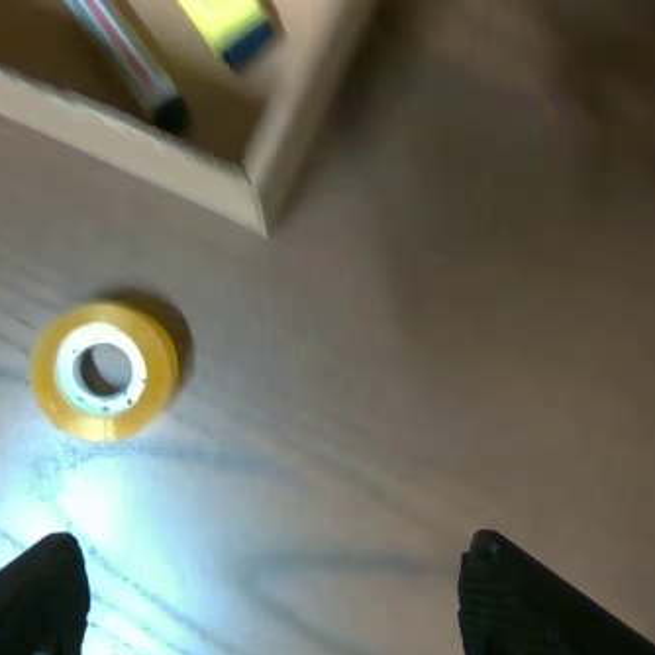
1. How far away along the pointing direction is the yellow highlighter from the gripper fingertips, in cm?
About 20.0 centimeters.
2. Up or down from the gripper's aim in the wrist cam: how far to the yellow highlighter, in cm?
8.1 centimeters up.
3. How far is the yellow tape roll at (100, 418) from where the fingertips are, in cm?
About 17.1 centimeters.
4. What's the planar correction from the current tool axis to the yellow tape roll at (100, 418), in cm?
6.8 centimeters left, 5.8 centimeters down.
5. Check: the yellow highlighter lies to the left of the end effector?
Yes.
